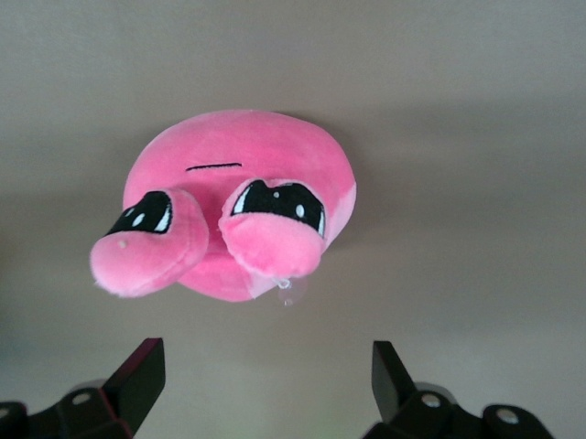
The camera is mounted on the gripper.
Question: Can you confirm the jaws are lined up with the toy near x=239, y=196 to within 0.05m? (yes/no)
Answer: no

